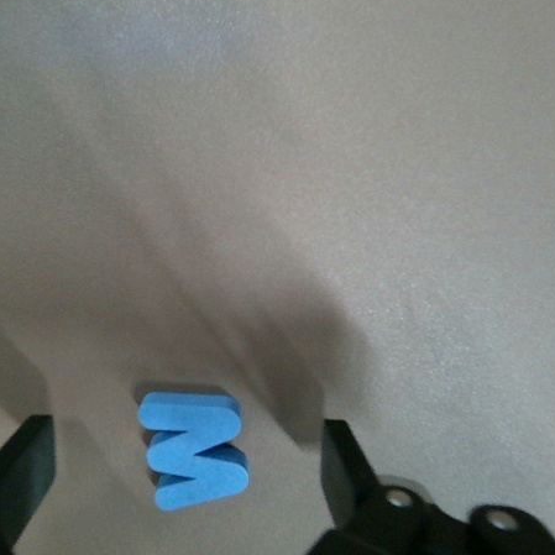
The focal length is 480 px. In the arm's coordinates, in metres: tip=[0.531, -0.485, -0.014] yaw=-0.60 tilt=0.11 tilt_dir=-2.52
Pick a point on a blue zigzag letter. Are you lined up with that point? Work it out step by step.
Blue zigzag letter: at (199, 469)
Spot straight below the gripper: (188, 444)
Error right in the picture ≈ 0.004 m
Error up in the picture ≈ 0.001 m
Picture right, in the arm's axes = (cos(yaw), sin(yaw)) = (cos(-0.60), sin(-0.60)) = (0.825, -0.565)
Picture up, in the arm's axes = (-sin(yaw), cos(yaw)) = (0.565, 0.825)
Move = error right · picture right + error up · picture up = 0.004 · (0.825, -0.565) + 0.001 · (0.565, 0.825) = (0.004, -0.001) m
New position = tip + move = (0.531, -0.485) + (0.004, -0.001) = (0.535, -0.486) m
Length of the move = √(0.004² + (-0.001)²) = 0.004 m
Lined up (within 0.02 m)? 0.004 < 0.02, so yes
